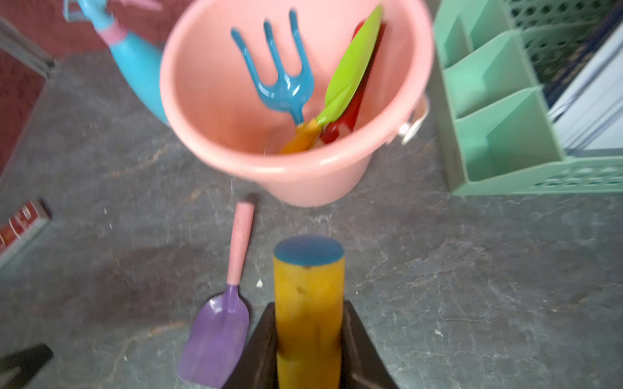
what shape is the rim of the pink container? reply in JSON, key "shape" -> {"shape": "round"}
Which is further into the scene, pixel (251, 252) or pixel (397, 345)? Tell me briefly. -> Pixel (251, 252) sits farther back.
From where the camera is, is pixel (149, 13) the more distant one compared to pixel (218, 300)? -> yes
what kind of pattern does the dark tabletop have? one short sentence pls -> It has a mottled, stone-like pattern with thin pale veins.
What's the camera's distance to the pink bucket near (297, 164)? Use cm. Tell me briefly. -> Roughly 13.5 centimeters.
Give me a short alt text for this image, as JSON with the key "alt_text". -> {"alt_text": "Robot gripper holding a yellow object with a blue top above a dark table, near a pink bucket of toy garden tools, a small purple shovel and a green organizer"}
How far does the camera sit from pixel (152, 169)? Use cm. Tell me briefly. -> Around 37.6 centimeters.
